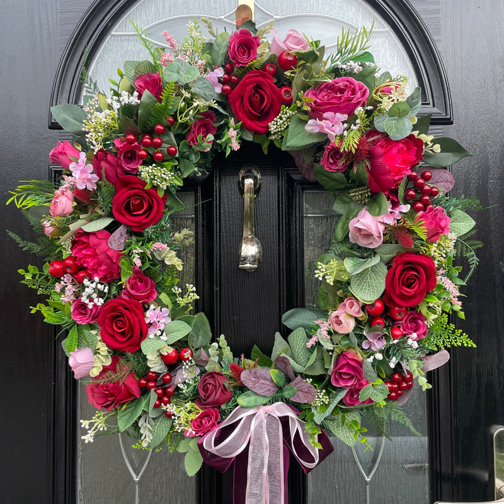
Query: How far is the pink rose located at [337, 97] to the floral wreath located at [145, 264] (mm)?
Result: 338 millimeters.
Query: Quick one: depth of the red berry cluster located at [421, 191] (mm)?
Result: 760 millimeters.
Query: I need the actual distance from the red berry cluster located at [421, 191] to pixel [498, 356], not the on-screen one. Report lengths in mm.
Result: 312 millimeters.
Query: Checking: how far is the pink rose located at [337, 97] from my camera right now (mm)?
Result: 735 millimeters.
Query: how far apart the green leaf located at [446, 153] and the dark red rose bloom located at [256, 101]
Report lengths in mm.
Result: 274 millimeters.
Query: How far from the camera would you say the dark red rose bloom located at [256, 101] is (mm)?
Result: 756 millimeters.
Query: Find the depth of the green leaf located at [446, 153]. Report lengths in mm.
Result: 783 millimeters.
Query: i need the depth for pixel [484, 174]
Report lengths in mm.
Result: 881 millimeters.
